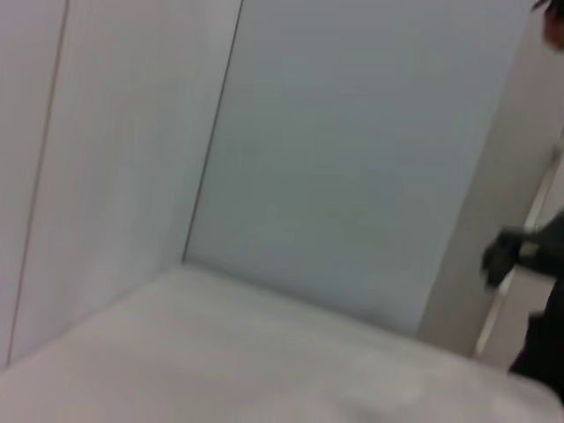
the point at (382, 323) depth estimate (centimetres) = 81.4
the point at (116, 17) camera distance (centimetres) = 50.9
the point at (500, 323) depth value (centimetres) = 174.3
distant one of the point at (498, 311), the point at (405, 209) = point at (498, 311)
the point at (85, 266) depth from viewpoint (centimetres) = 58.2
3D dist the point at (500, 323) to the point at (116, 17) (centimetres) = 160.4
